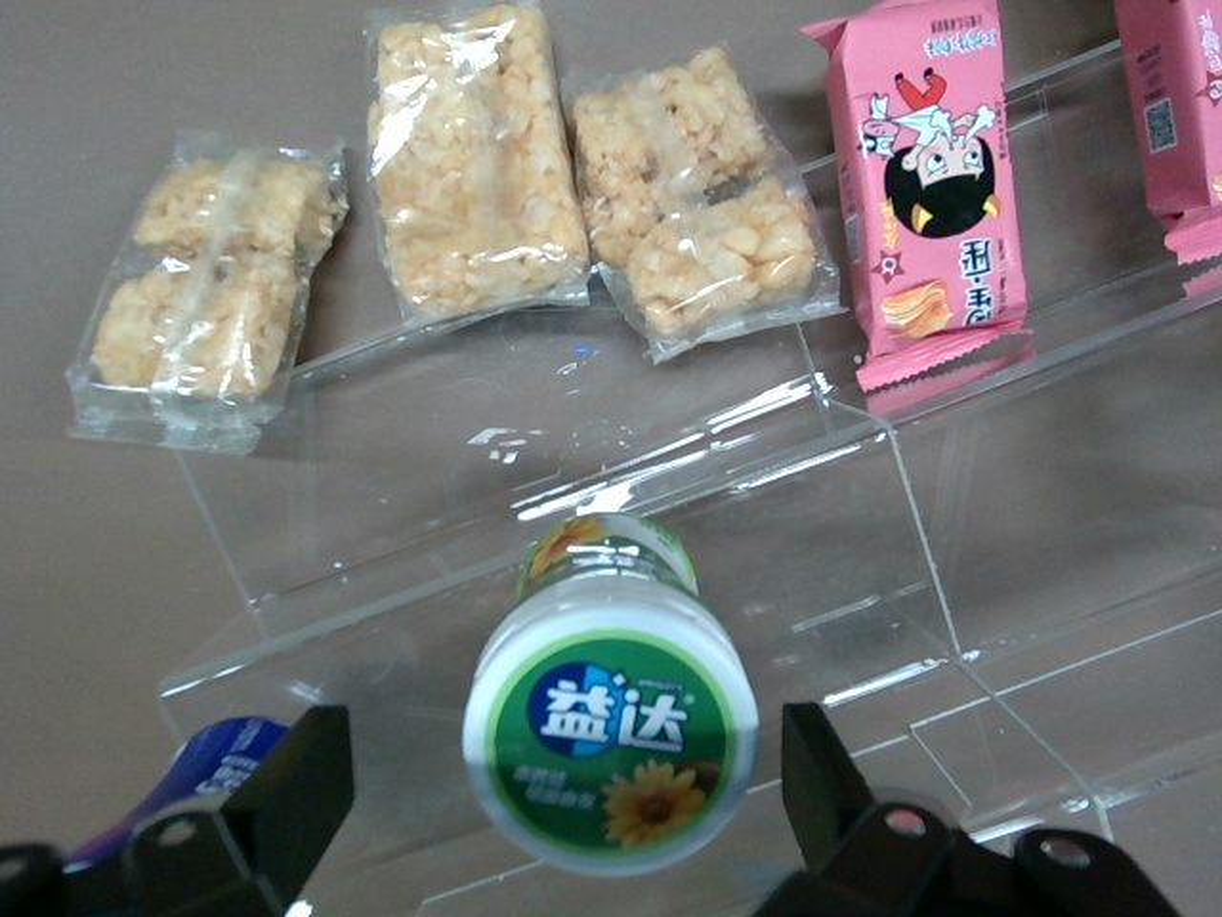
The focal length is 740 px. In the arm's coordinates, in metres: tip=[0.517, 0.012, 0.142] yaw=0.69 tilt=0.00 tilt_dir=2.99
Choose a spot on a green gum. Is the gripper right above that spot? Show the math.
Green gum: pixel (611, 717)
Where the gripper would land: (573, 712)
Error right in the picture ≈ 0.009 m
Error up in the picture ≈ 0.009 m
Picture right, in the arm's axes = (cos(yaw), sin(yaw)) = (cos(0.69), sin(0.69)) = (0.771, 0.637)
Picture up, in the arm's axes = (-sin(yaw), cos(yaw)) = (-0.637, 0.771)
Move = error right × picture right + error up × picture up = 0.009 × (0.771, 0.637) + 0.009 × (-0.637, 0.771) = (0.001, 0.013) m
Target = tip + move = (0.517, 0.012) + (0.001, 0.013) = (0.518, 0.025) m
Length of the move = √(0.001² + 0.013²) = 0.013 m
Lined up (within 0.02 m)? 0.013 < 0.02, so yes
